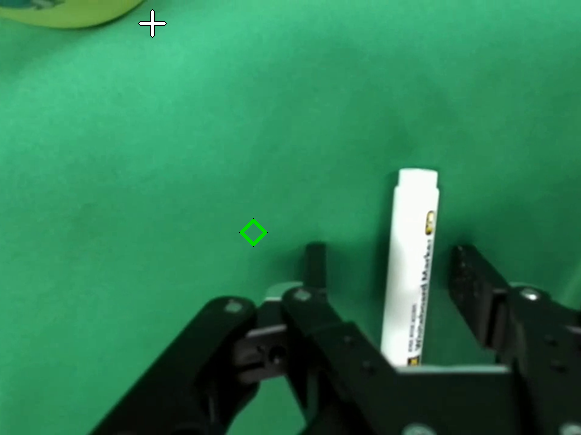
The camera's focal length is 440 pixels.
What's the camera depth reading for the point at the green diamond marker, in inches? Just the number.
6.4
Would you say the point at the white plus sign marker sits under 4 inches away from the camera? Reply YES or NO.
NO
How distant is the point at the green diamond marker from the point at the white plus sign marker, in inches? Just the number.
3.0
